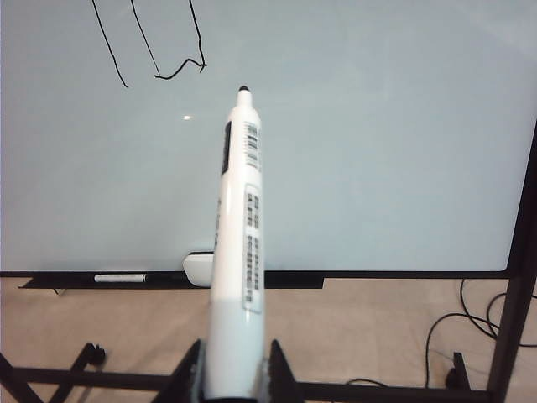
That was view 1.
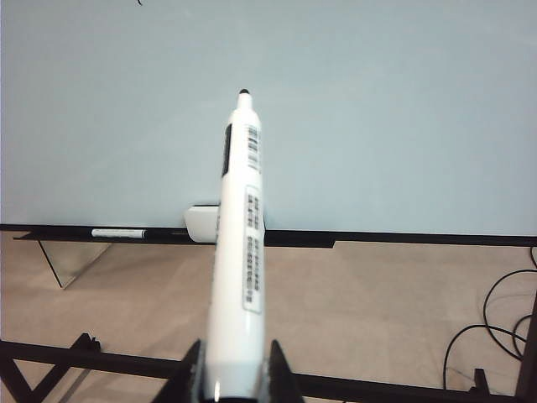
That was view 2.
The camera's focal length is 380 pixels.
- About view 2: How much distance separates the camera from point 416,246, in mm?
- 1706 mm
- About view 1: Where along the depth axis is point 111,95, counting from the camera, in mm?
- 532 mm
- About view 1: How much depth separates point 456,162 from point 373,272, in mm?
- 132 mm
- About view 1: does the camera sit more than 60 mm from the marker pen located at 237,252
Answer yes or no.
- Yes
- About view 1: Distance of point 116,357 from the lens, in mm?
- 1467 mm
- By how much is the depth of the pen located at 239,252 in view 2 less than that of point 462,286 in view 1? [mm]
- 1337 mm
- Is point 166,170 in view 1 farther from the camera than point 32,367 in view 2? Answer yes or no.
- No
